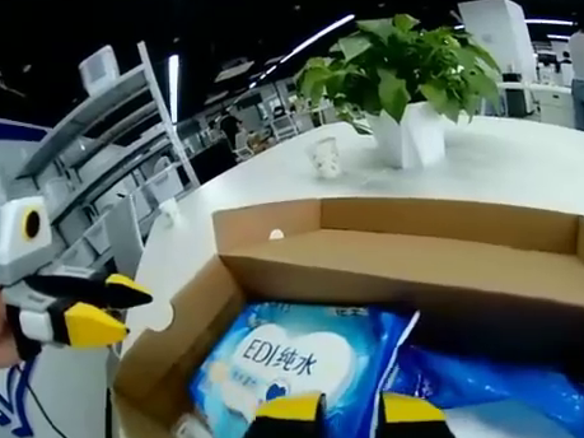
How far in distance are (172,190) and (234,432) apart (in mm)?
2097

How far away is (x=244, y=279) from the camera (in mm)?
224

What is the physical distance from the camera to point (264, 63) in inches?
213.33

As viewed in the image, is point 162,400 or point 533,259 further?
point 162,400

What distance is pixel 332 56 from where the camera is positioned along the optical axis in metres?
0.44

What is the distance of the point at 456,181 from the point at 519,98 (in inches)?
174.14

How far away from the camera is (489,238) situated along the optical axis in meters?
0.20

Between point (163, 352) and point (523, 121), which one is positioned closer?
point (163, 352)

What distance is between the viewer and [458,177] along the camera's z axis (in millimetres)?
378

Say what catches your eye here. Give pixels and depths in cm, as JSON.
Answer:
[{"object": "wipes pack", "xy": [293, 373], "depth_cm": 13.1}]

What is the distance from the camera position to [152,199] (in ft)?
6.44

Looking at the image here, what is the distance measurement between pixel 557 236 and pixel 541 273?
105 mm

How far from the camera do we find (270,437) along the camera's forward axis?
6.5 cm

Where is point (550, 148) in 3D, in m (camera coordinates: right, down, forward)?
(0.538, -0.195, 0.368)

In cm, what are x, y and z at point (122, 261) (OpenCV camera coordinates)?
(-73.9, 13.9, 98.0)

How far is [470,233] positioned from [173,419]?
31.5cm

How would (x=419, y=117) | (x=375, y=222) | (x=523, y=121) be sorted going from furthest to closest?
(x=523, y=121) > (x=419, y=117) > (x=375, y=222)

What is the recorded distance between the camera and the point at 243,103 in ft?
18.74
